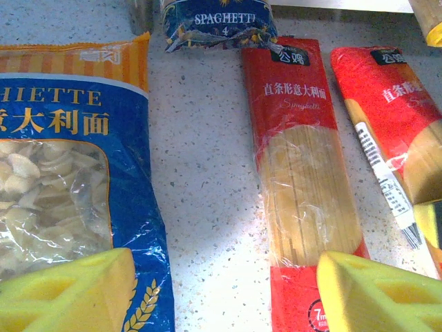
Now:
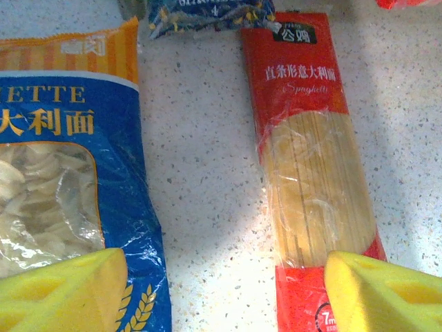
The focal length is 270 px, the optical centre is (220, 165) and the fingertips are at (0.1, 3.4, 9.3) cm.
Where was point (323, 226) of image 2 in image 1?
[315, 229]
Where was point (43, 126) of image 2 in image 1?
[61, 125]
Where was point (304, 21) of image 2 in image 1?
[299, 46]
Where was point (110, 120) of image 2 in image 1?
[123, 123]
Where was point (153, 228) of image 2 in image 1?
[158, 226]
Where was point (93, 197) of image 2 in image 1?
[104, 194]
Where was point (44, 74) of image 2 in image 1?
[64, 78]
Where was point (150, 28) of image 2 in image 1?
[167, 43]
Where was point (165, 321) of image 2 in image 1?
[168, 314]
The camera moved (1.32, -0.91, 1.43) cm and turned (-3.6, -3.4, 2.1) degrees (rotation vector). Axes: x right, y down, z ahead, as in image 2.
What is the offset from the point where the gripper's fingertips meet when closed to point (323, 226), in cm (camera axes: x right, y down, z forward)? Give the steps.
Same point in image 1: (315, 229)
Lens distortion: small
Corrected for the turn = (315, 229) rotated by (3.6, 3.4, -2.1) degrees = (334, 209)
Disparity in y = 209 - 226 = -17 px
Pixels from centre = 209 - 165 = 44 px
Depth = (focal length · move down - pixels from centre · move ahead) / disparity = (270 · (-0.91) - 44 · 1.43) / (-17) = (-245.7 - 62.92) / (-17) = -308.62 / (-17) = 18.2 cm
Right of the camera = (x - centre x) · depth / focal length = (323 - 220) · 18.2 / 270 = 6.9 cm
Down from the camera = (y - centre y) · depth / focal length = (226 - 165) · 18.2 / 270 = 4.1 cm
From the fingertips = (right, down, depth) - fingertips = (6.9, 4.1, 18.2) - (0.1, 3.4, 9.3) = (6.8, 0.7, 8.9) cm
Between the fingers? no
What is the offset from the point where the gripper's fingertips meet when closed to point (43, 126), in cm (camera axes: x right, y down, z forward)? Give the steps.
Same point in image 1: (61, 125)
Lens distortion: small
Corrected for the turn = (61, 125) rotated by (3.6, 3.4, -2.1) degrees = (79, 115)
Disparity in x = 79 - 43 = 36 px
Pixels from centre = 79 - 220 = -141 px
Depth = (focal length · move right - pixels from centre · move ahead) / disparity = (270 · 1.32 - (-141) · 1.43) / 36 = (356.4 - (-201.63)) / 36 = 558.03 / 36 = 15.5 cm
Right of the camera ≈ -10.4 cm
Down from the camera ≈ -2.3 cm
From the fingertips = (right, down, depth) - fingertips = (-10.4, -2.3, 15.5) - (0.1, 3.4, 9.3) = (-10.5, -5.7, 6.2) cm
Between the fingers? no
